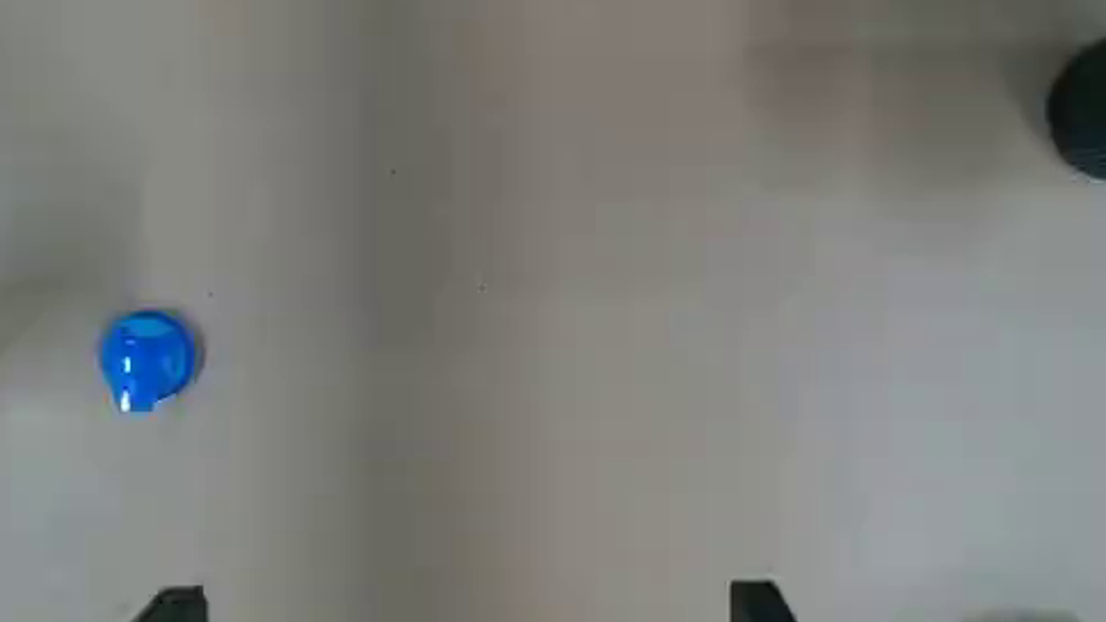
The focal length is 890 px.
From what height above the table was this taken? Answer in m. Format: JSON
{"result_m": 0.620}
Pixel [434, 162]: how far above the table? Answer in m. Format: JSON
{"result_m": 0.000}
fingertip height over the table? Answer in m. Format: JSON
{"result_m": 0.468}
